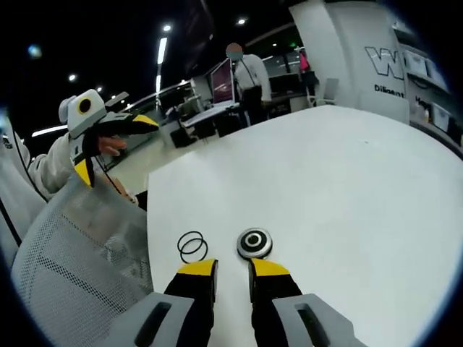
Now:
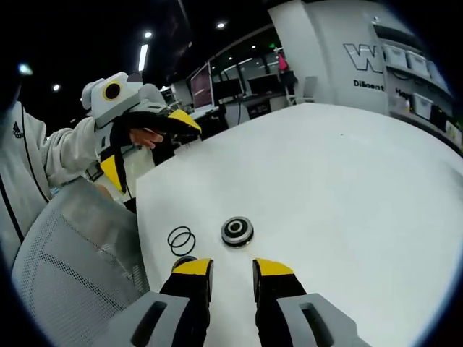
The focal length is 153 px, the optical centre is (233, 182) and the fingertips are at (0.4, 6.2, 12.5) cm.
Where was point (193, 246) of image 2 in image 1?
[205, 255]
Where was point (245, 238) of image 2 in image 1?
[264, 252]
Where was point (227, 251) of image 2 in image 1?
[241, 263]
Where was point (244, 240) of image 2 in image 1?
[262, 255]
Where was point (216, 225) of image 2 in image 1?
[230, 232]
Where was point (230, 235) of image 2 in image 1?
[247, 249]
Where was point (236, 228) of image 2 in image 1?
[255, 241]
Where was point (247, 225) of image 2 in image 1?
[266, 239]
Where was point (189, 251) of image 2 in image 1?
[201, 259]
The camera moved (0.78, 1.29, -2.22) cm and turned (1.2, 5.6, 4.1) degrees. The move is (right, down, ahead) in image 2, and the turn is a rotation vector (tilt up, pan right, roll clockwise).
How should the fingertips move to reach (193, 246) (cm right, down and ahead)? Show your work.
Match in image 1: (205, 255)
Lens distortion: too large to triangulate
Depth ≈ 20.3 cm
Right of the camera ≈ -5.8 cm
Down from the camera ≈ 9.3 cm
Offset = (right, down, depth) - fingertips = (-5.8, 9.3, 20.3) - (0.4, 6.2, 12.5) = (-6.2, 3.1, 7.8) cm
Is that point where the fingertips would close? no
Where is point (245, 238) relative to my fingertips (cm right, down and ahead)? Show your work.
Match in image 1: (264, 252)
Lens distortion: too large to triangulate
Depth ≈ 17.8 cm
Right of the camera ≈ 1.5 cm
Down from the camera ≈ 6.7 cm
Offset = (right, down, depth) - fingertips = (1.5, 6.7, 17.8) - (0.4, 6.2, 12.5) = (1.1, 0.5, 5.3) cm
Is that point where the fingertips would close? no
